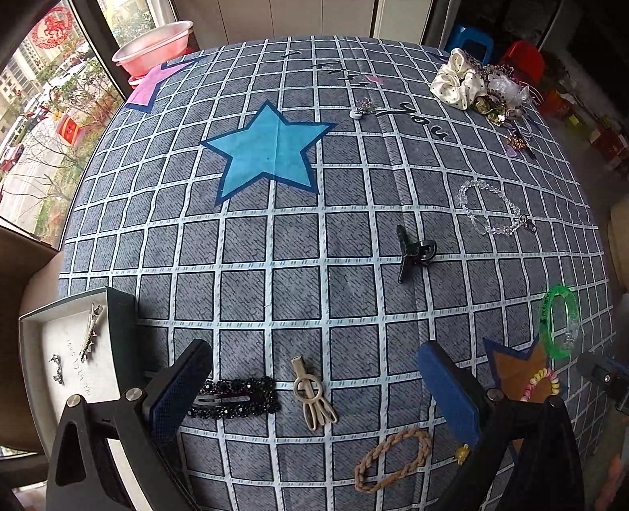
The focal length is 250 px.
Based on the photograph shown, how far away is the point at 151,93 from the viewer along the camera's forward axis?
0.27 meters

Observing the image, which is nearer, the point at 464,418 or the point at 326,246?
the point at 464,418

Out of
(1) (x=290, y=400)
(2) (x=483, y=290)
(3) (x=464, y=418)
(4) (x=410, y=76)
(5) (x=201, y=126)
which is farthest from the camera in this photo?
(4) (x=410, y=76)

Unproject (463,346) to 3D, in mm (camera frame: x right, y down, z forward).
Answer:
(116, 69, 159)

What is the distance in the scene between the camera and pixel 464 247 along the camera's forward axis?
18.4 cm

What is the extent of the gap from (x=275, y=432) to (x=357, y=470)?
0.223 feet

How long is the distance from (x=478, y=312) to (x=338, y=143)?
19.3 cm

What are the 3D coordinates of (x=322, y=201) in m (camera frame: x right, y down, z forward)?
(0.007, -0.043, 0.196)

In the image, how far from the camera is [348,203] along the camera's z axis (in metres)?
0.20

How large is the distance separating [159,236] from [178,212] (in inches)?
1.06

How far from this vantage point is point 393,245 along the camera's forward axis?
0.18 metres

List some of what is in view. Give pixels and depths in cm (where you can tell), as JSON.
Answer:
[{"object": "silver clip", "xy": [91, 331]}, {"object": "white-lined box", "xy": [42, 317]}, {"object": "small charm", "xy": [363, 108], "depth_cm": 23.2}, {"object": "clear bead bracelet", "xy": [489, 212]}, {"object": "braided band", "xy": [393, 458]}, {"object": "earring", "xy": [58, 374]}]

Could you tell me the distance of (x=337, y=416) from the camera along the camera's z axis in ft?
0.47

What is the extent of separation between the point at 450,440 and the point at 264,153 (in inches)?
11.62

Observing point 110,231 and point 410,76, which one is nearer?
point 110,231

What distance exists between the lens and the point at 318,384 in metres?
0.15

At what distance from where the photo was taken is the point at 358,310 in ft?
0.56

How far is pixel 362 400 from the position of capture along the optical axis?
0.15 m
